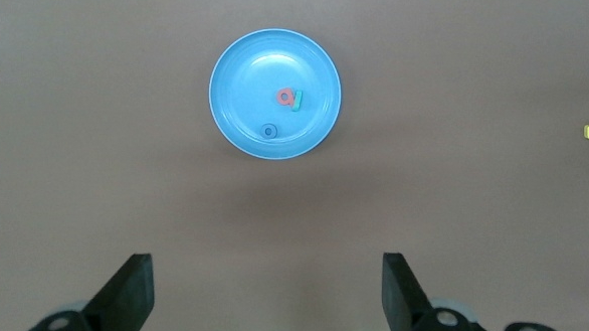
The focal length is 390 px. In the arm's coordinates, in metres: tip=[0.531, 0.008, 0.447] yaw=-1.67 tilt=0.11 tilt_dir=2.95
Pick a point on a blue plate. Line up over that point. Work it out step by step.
Blue plate: at (275, 90)
Going straight down, the gripper lands at: (289, 97)
Gap right in the image ≈ -0.020 m
Gap up in the image ≈ 0.011 m
Image right, in the arm's axes = (cos(yaw), sin(yaw)) = (cos(-1.67), sin(-1.67)) = (-0.099, -0.995)
Image up, in the arm's axes = (-sin(yaw), cos(yaw)) = (0.995, -0.099)
Move = gap right × image right + gap up × image up = -0.020 × (-0.099, -0.995) + 0.011 × (0.995, -0.099) = (0.013, 0.019) m
Goal = tip + move = (0.531, 0.008) + (0.013, 0.019) = (0.544, 0.027) m
Distance to move = √(0.013² + 0.019²) = 0.023 m
Lined up before the move (within 0.02 m)? 0.023 ≥ 0.02, so no
